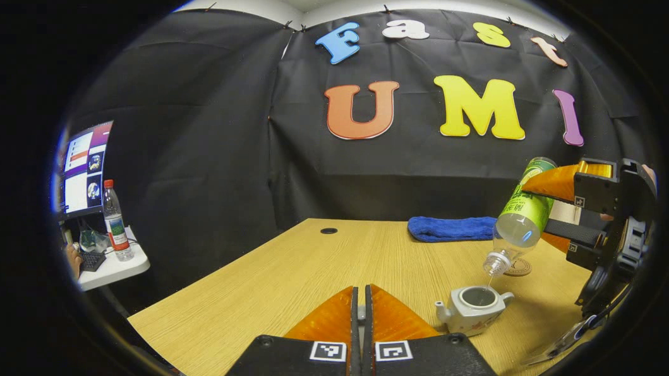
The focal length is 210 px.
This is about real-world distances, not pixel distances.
How far apart, point to point, are the spot at pixel (x=341, y=272) and the spot at pixel (x=234, y=143)? Round it. 67cm
How far apart, point to point, are the spot at pixel (x=228, y=230) and the spot at pixel (x=228, y=149)? Round it. 35cm
How far apart, point to point, are the spot at pixel (x=268, y=125) and the spot at pixel (x=353, y=166)? Round it. 44cm
